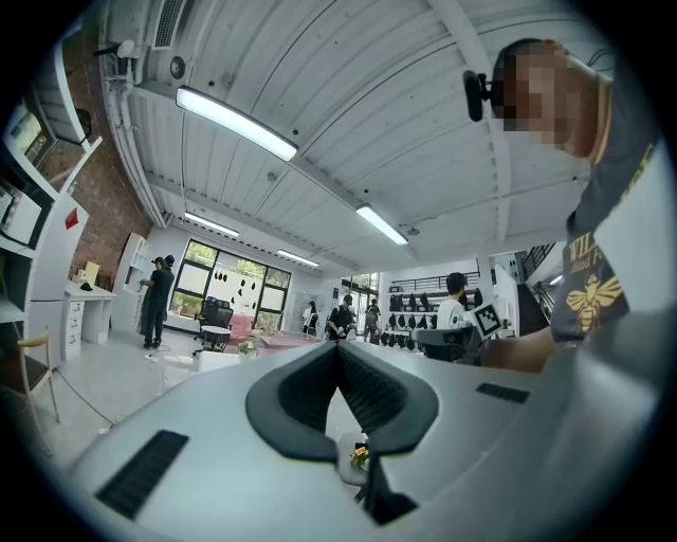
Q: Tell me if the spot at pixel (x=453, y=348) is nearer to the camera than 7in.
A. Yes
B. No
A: B. No
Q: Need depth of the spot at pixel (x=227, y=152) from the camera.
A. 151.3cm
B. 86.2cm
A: A. 151.3cm
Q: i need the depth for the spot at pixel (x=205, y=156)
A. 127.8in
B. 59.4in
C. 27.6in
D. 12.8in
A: B. 59.4in
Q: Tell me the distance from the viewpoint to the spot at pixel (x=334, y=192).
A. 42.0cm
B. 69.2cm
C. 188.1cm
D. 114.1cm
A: C. 188.1cm
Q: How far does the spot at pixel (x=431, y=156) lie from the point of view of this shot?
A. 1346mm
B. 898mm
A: A. 1346mm
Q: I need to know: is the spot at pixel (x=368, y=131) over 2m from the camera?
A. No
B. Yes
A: A. No
